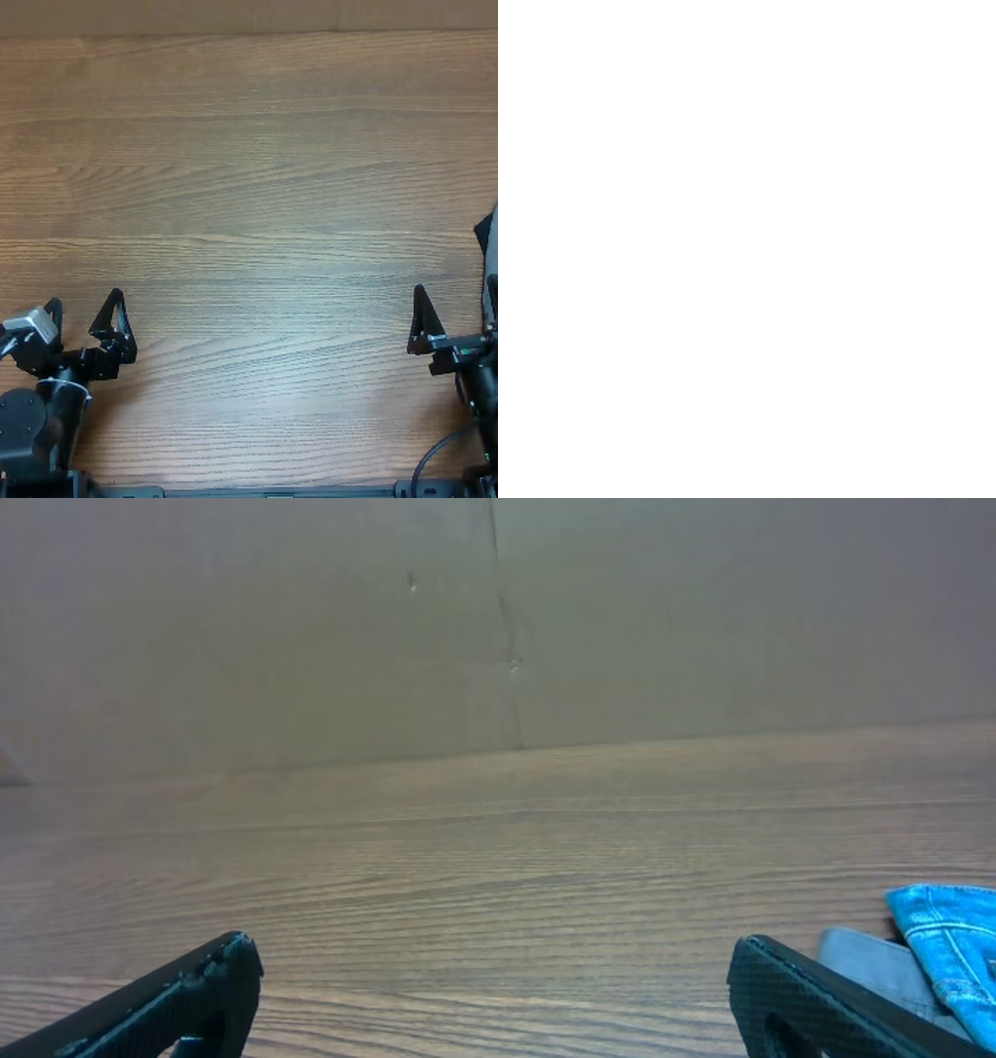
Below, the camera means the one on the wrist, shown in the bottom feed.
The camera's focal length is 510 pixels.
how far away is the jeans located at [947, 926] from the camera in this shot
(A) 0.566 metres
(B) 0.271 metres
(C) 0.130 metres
(B) 0.271 metres
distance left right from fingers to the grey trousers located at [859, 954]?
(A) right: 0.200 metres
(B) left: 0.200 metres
(A) right: 0.200 metres
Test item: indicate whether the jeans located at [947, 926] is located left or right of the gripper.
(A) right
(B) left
(A) right
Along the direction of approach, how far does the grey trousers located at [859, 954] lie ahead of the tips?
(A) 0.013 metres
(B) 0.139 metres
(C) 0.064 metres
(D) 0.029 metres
(B) 0.139 metres
